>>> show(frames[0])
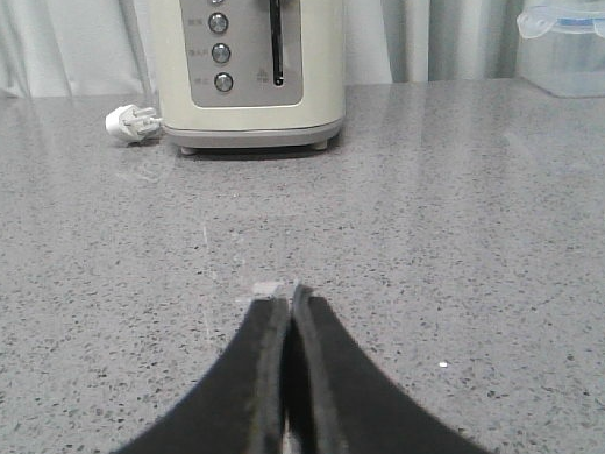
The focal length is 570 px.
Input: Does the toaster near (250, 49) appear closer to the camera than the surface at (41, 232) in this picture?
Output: no
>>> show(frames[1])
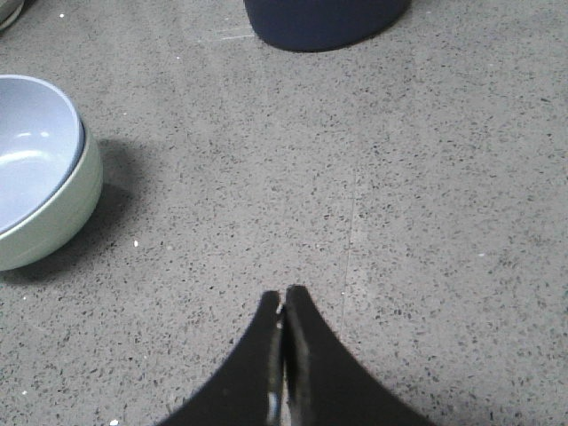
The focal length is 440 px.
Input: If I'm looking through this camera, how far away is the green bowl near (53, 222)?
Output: 10.6 inches
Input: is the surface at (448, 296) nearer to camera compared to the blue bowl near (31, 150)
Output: yes
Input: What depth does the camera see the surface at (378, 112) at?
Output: 12.9 inches
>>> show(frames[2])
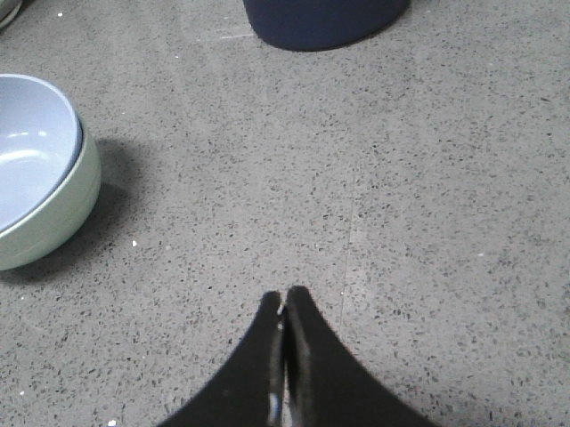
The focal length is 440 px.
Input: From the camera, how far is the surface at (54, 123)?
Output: 12.9 inches
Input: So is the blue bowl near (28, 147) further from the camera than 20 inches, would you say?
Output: no
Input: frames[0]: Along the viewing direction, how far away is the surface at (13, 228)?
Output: 13.9 inches
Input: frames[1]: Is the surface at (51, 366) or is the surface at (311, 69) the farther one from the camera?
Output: the surface at (311, 69)
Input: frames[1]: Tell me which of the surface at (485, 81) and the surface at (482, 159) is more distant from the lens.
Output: the surface at (485, 81)
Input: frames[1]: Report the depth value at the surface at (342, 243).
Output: 10.4 inches
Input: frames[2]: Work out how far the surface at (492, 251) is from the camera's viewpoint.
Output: 9.4 inches
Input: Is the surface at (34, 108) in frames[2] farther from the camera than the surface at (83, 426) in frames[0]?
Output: yes
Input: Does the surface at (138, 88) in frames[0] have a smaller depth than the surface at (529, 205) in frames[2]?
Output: no
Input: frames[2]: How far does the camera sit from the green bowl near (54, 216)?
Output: 10.6 inches
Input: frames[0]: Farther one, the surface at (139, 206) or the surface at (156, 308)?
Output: the surface at (139, 206)
